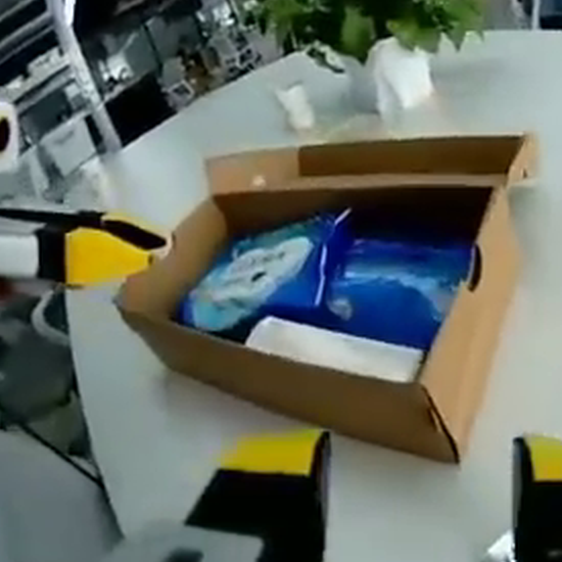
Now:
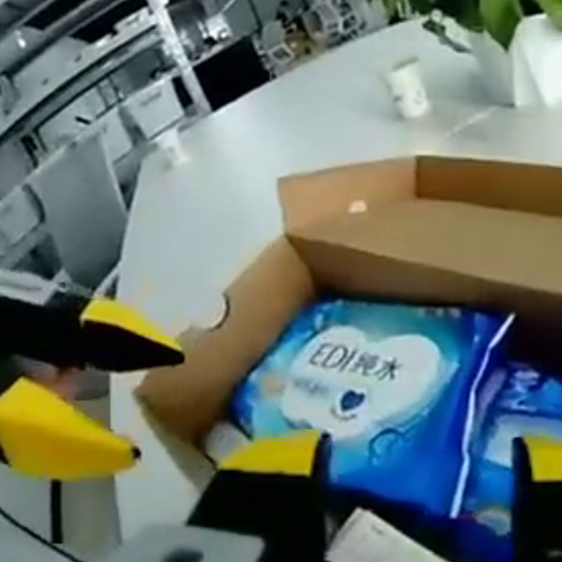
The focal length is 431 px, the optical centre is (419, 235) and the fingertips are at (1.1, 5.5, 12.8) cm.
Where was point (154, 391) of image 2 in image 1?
[127, 300]
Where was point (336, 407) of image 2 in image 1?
[249, 283]
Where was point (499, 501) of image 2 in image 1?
[342, 294]
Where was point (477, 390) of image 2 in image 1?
[328, 244]
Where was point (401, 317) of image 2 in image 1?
[286, 232]
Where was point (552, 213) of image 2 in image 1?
[389, 168]
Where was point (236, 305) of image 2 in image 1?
[179, 243]
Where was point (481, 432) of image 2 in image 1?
[332, 265]
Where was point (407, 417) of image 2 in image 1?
[291, 271]
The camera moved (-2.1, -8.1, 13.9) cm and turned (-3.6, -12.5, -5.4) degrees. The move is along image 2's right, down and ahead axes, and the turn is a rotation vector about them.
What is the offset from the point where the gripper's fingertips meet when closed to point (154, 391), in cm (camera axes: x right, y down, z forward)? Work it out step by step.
Same point in image 1: (127, 300)
Lens distortion: too large to triangulate
Depth ~ 21.1 cm
Right of the camera ~ -15.9 cm
Down from the camera ~ 9.3 cm
From the fingertips = (right, down, depth) - fingertips = (-15.9, 9.3, 21.1) - (1.1, 5.5, 12.8) = (-17.0, 3.8, 8.3) cm
Between the fingers? no
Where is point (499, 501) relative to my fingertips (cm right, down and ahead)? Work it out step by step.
Same point in image 1: (342, 294)
Lens distortion: too large to triangulate
Depth ~ 14.0 cm
Right of the camera ~ 3.1 cm
Down from the camera ~ 10.1 cm
From the fingertips = (right, down, depth) - fingertips = (3.1, 10.1, 14.0) - (1.1, 5.5, 12.8) = (2.0, 4.6, 1.2) cm
Between the fingers? no
